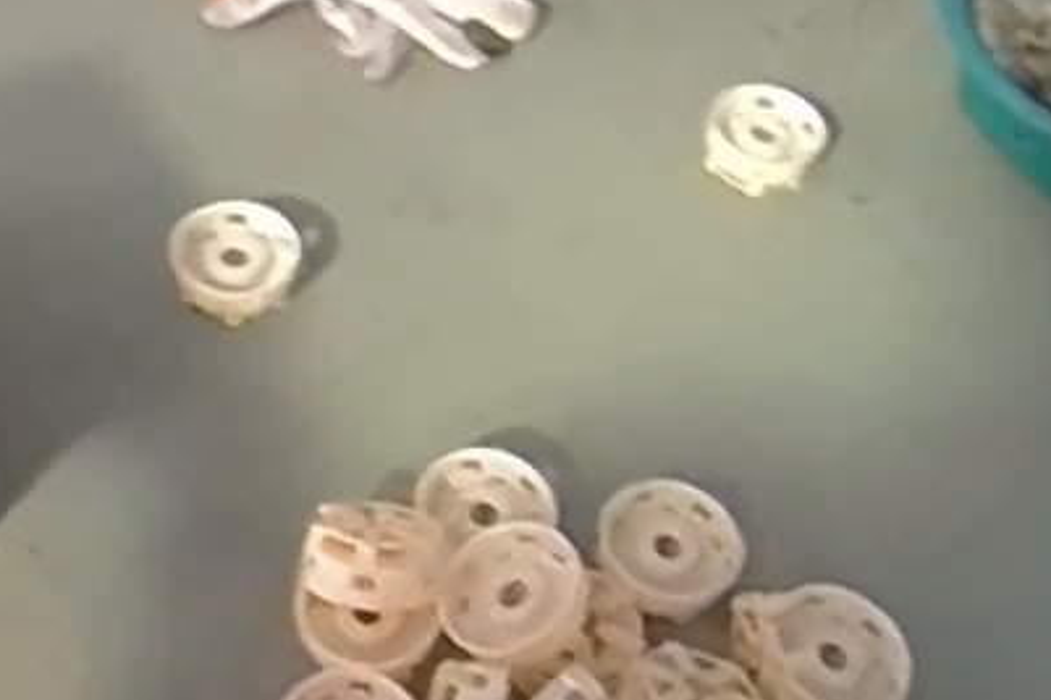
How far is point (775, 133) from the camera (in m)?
0.907
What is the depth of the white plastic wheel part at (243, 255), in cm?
83.6
